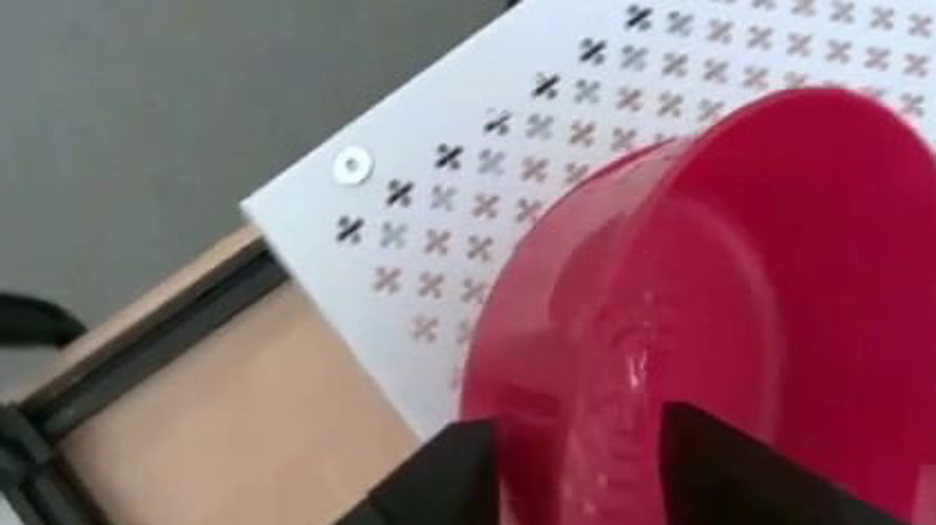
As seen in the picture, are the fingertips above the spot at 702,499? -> Yes.
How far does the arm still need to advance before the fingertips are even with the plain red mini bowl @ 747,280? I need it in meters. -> I'd say 0.054 meters.
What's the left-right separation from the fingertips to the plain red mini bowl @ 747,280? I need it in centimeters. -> 4.2 centimeters right or so.
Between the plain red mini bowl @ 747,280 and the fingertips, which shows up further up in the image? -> In the image, the plain red mini bowl @ 747,280 appears further up.
